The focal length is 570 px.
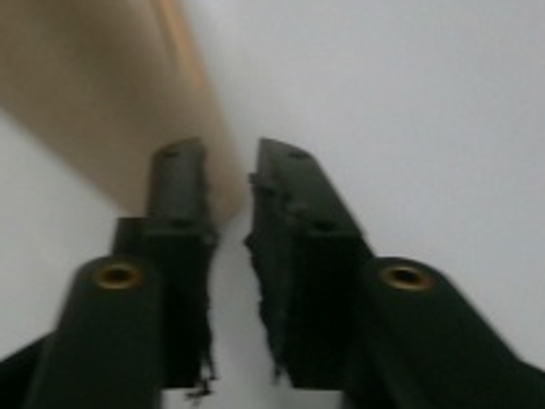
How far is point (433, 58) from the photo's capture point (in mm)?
220

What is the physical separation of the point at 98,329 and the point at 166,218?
0.067 feet

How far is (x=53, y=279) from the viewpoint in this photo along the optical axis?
0.154m

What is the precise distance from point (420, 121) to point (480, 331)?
14.5 centimetres

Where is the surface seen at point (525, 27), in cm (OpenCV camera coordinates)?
(9.6, -6.9, 23.6)

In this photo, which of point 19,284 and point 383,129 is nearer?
point 19,284

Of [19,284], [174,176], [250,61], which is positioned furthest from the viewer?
[250,61]

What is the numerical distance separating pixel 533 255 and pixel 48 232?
143 millimetres

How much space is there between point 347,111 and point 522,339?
85mm

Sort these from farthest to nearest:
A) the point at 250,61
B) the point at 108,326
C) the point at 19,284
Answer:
the point at 250,61
the point at 19,284
the point at 108,326

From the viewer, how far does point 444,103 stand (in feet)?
0.687

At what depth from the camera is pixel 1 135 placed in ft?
0.570

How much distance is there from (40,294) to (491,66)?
0.176 m

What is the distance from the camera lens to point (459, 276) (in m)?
0.176

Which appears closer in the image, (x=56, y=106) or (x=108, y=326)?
(x=108, y=326)

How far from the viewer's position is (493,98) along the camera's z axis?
21.4cm

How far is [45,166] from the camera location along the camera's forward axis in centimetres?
17.1

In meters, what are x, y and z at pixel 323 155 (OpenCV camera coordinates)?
(0.016, -0.016, 0.189)

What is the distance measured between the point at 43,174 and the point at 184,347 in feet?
0.362

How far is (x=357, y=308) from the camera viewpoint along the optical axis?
0.077m

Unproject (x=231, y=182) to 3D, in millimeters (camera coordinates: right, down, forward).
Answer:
(-12, -7, 167)

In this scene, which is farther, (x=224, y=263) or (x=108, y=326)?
(x=224, y=263)

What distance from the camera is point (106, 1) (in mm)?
75
